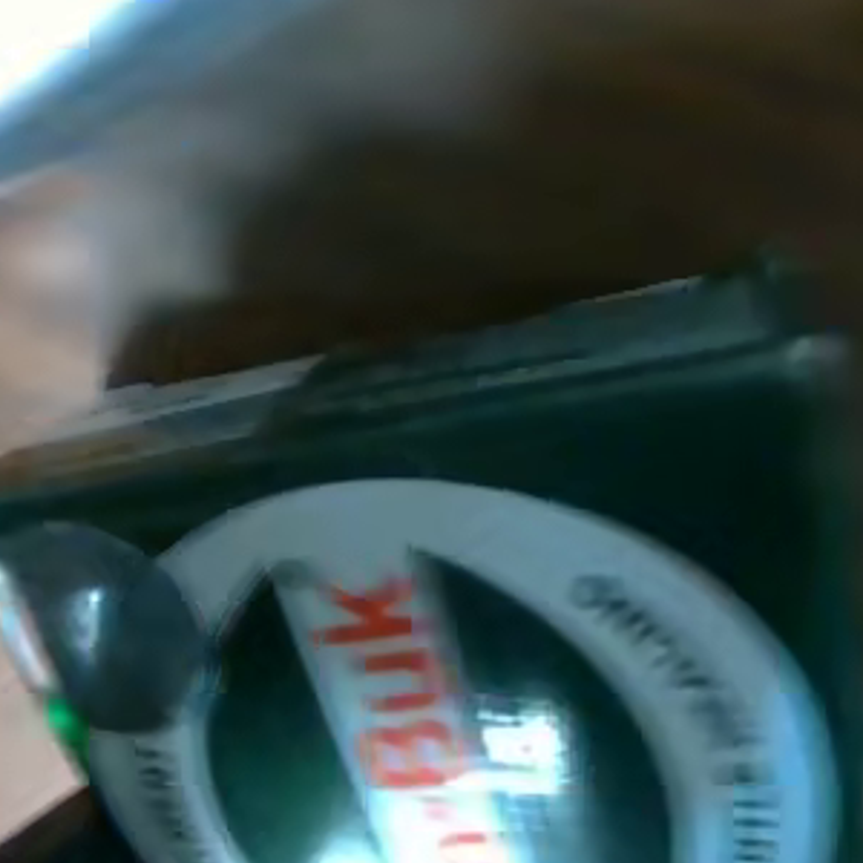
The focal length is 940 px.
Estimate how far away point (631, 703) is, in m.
0.061
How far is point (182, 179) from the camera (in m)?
0.076
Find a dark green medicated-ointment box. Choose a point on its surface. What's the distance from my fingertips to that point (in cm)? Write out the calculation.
Where the fingertips would meet: at (539, 813), depth: about 9.5 cm
Dark green medicated-ointment box: at (418, 588), depth: about 6.0 cm
Forward = object depth - fingertip depth = 6.0 - 9.5 = -3.5 cm
Right of the fingertips: about -0.8 cm
Down from the fingertips: about -2.7 cm
Straight-line distance = sqrt(forward^2 + right^2 + down^2) = sqrt((-3.5)^2 + (-0.8)^2 + (-2.7)^2) = 4.5 cm
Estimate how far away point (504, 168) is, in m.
0.074
